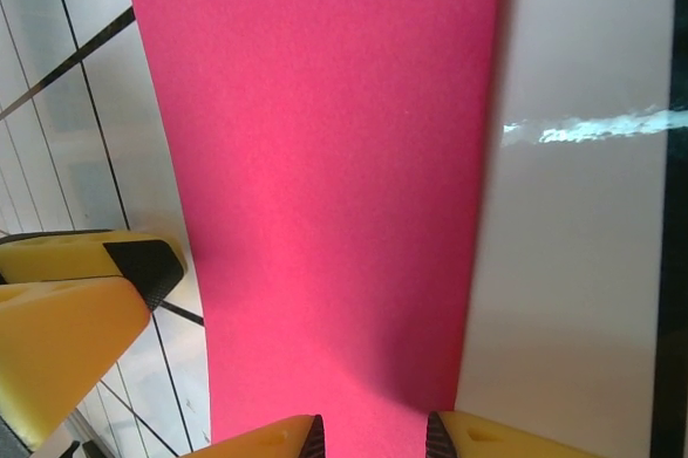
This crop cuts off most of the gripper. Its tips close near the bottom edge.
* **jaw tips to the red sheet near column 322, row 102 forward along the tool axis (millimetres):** 27
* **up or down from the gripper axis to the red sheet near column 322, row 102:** up
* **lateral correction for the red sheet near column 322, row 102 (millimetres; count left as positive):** +11
